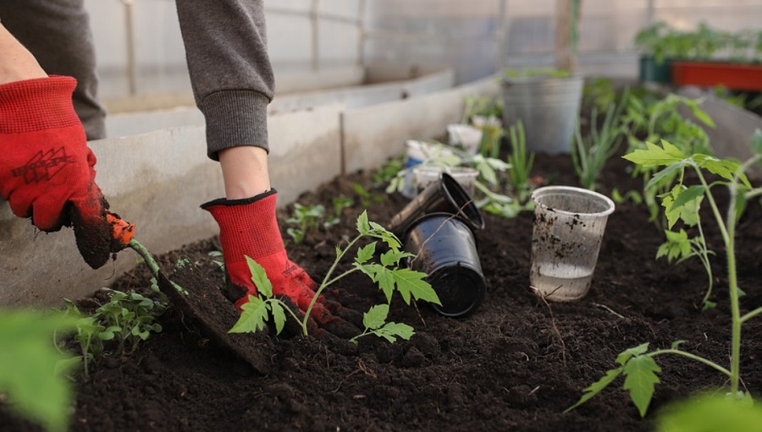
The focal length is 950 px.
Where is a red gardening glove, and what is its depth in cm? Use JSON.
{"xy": [267, 252], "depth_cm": 89.2}
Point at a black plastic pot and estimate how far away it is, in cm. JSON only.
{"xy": [447, 261], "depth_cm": 92.4}
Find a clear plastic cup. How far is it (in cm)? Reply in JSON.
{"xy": [566, 240], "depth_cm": 97.9}
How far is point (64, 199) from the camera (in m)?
0.799
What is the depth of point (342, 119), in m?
1.450
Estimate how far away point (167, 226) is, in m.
1.049
